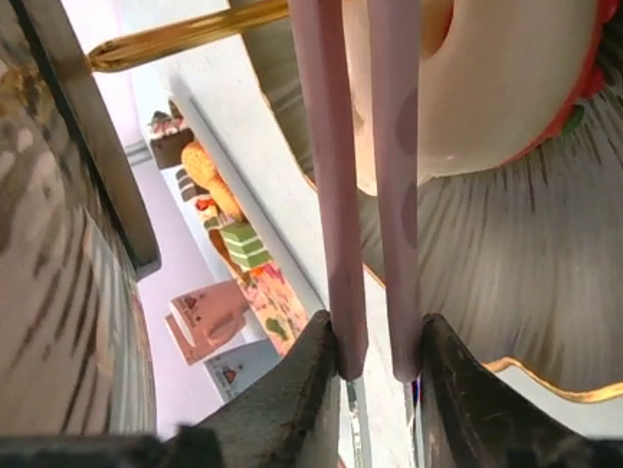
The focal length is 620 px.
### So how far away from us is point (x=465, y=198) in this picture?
209 millimetres

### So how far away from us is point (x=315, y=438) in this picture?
73 millimetres

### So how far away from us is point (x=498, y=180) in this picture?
189 millimetres

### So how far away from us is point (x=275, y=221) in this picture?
524 millimetres

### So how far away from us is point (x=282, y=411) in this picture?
84 millimetres

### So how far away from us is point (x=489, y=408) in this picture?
80 millimetres

